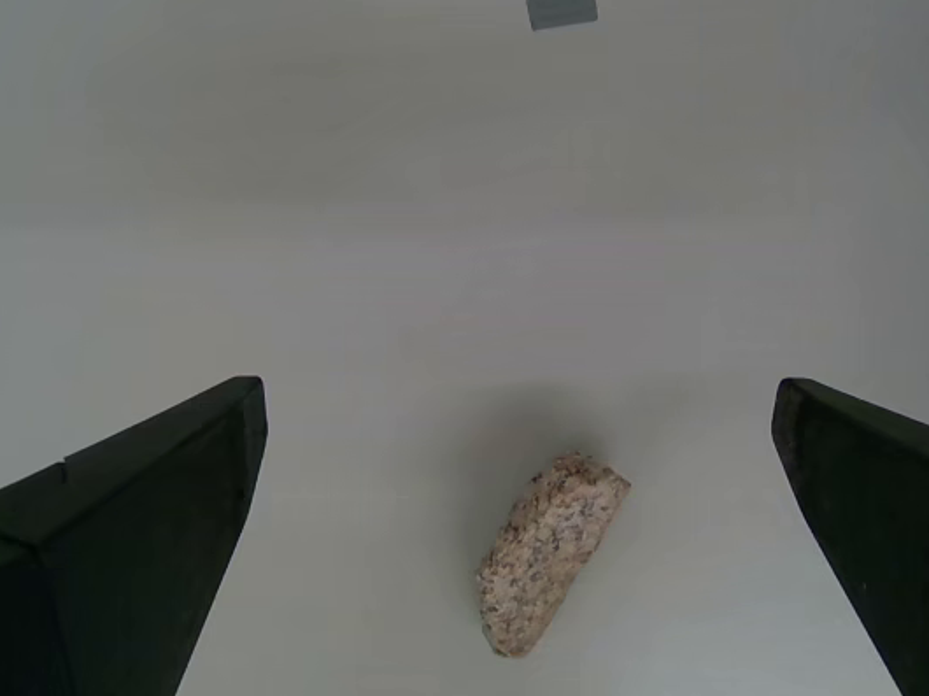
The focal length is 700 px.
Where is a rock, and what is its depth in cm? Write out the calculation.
Location: (558, 523)
Endpoints: (486, 635), (596, 462)
Span in the image = √((596 − 486)² + (635 − 462)²) = 205 px
True span ≈ 5.9 cm
Distance = focal length × true span / span in the image = 700 × 5.9 / 205 = 20.1 cm
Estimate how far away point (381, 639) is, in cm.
22.9
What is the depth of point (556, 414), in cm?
22.8
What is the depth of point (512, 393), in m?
0.23
